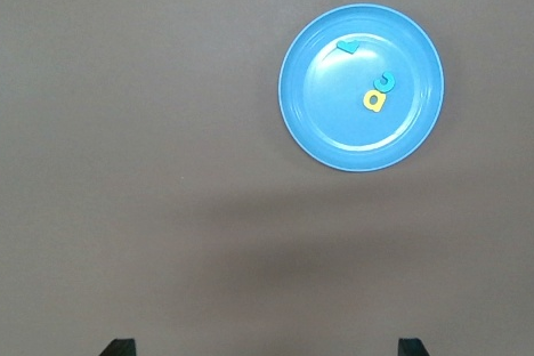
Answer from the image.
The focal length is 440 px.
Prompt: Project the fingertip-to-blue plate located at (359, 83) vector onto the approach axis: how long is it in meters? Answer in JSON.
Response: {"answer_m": 0.393}

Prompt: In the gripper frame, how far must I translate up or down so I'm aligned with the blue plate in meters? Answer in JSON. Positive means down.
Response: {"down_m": -0.147}

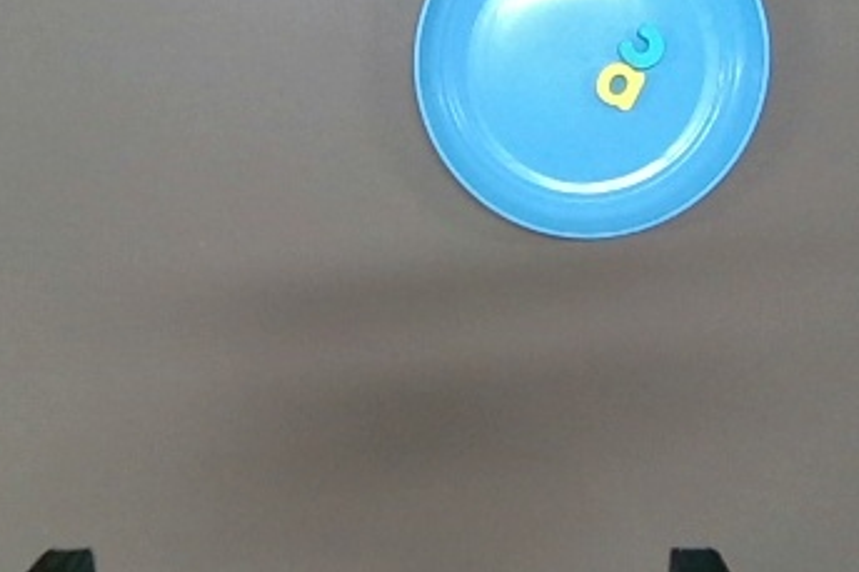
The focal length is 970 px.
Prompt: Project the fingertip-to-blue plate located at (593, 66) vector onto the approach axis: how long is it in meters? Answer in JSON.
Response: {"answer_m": 0.401}

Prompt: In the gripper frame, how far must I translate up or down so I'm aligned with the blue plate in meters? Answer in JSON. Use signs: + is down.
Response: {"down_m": -0.106}

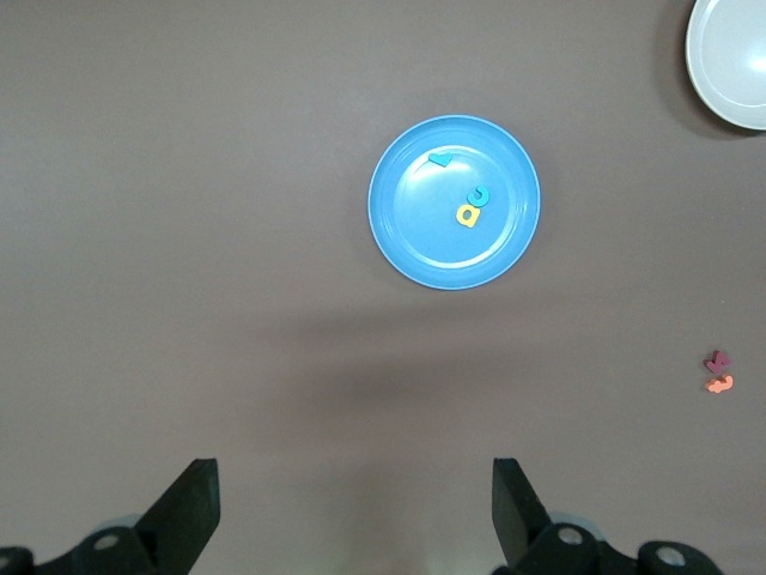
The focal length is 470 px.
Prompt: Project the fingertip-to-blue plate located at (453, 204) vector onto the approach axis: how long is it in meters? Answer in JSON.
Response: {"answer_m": 0.397}

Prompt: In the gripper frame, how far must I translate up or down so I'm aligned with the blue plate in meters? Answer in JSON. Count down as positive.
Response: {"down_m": -0.132}

